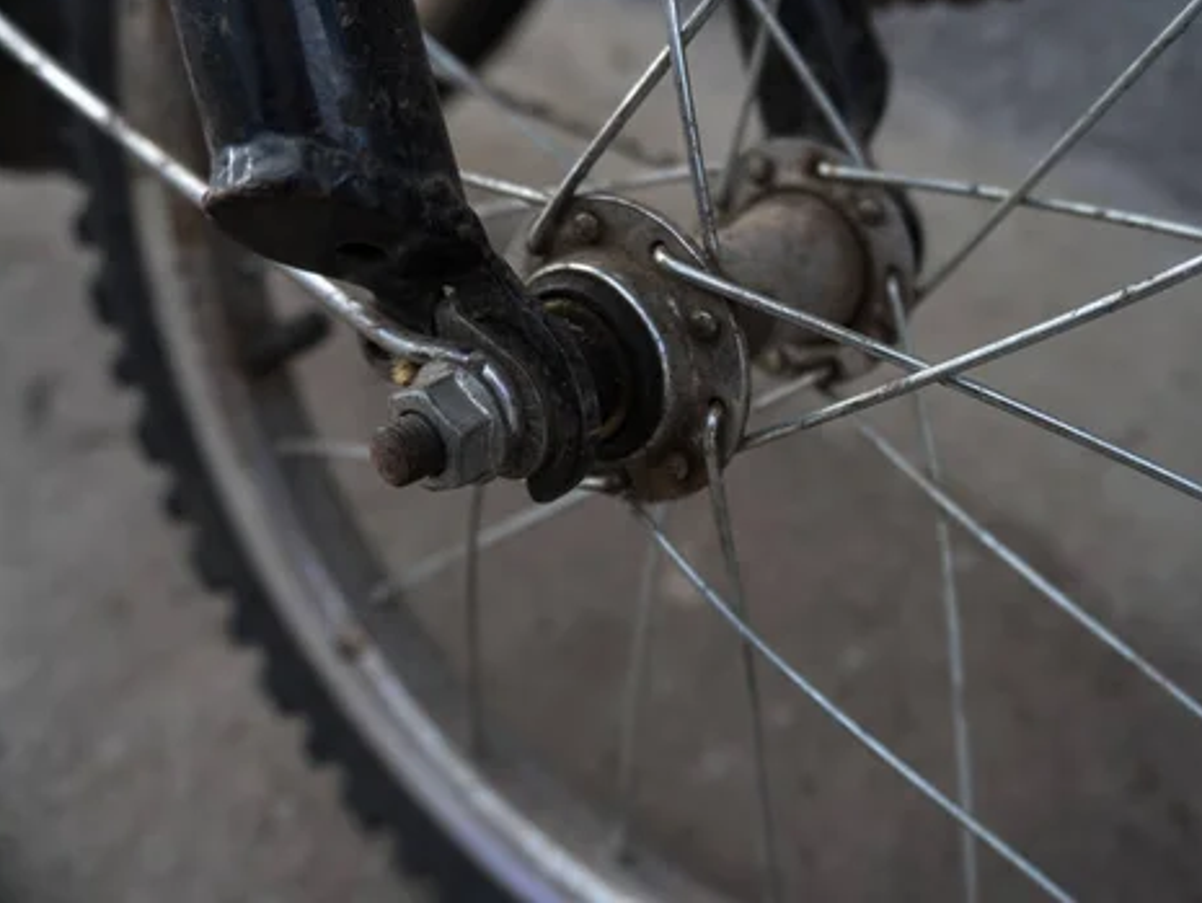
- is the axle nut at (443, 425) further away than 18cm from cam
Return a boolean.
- True
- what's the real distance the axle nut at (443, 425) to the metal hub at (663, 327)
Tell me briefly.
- The Euclidean distance from the axle nut at (443, 425) to the metal hub at (663, 327) measures 4.3cm.
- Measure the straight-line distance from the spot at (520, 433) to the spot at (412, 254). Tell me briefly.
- The straight-line distance between the spot at (520, 433) and the spot at (412, 254) is 2.8cm.
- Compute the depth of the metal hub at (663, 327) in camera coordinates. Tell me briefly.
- Along the camera's viewing axis, the metal hub at (663, 327) is 31.4cm out.
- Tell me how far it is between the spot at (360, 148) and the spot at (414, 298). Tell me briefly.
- The direct distance between the spot at (360, 148) and the spot at (414, 298) works out to 2.7cm.
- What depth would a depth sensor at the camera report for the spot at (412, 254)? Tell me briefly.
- The range from the camera to the spot at (412, 254) is 28.7cm.
